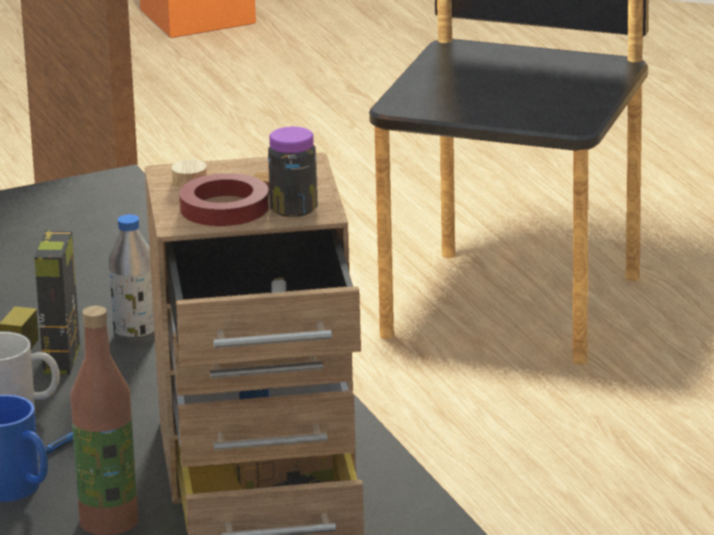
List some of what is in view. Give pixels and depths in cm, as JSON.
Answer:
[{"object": "bottle", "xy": [103, 435], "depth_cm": 396.5}, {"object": "jar", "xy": [292, 171], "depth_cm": 394.6}]

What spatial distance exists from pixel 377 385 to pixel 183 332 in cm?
201.0

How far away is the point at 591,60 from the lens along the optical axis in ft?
19.624

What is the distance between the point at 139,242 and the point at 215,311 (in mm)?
706

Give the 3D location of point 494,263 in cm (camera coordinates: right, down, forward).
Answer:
(27.4, -0.8, 625.1)

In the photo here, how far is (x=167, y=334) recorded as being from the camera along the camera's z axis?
399.3cm

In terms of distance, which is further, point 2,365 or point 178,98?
point 178,98

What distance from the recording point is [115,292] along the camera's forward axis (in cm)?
449.3

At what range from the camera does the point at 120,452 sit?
3984 millimetres

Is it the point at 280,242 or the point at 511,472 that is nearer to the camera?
the point at 280,242

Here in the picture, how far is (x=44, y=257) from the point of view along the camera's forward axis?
171.94 inches

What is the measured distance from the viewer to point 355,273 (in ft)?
20.428

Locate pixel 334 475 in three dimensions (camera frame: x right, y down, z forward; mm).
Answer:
(-30, 274, 4133)

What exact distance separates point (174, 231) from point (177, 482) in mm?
377

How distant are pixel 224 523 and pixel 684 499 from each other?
1.600m

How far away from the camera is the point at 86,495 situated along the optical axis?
4.010 meters

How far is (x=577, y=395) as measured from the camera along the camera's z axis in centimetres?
572.5

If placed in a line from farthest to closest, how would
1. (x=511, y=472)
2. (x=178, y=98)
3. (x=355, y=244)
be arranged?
(x=178, y=98), (x=355, y=244), (x=511, y=472)
